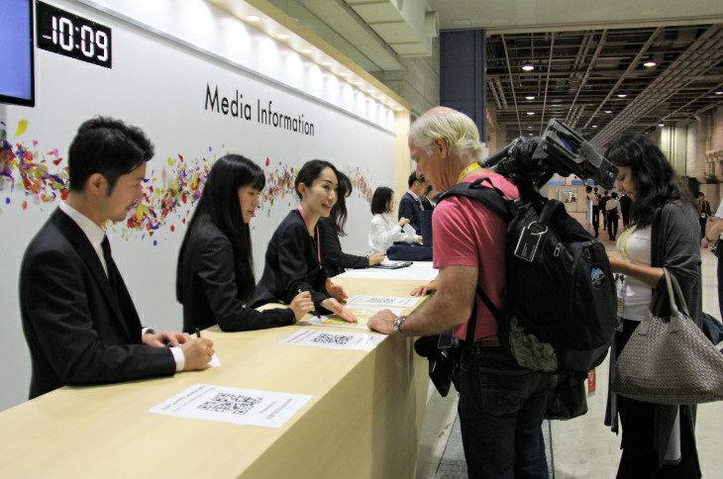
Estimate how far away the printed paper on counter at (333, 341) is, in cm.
176.8
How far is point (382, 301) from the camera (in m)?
2.42
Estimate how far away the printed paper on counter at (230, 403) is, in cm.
120.7
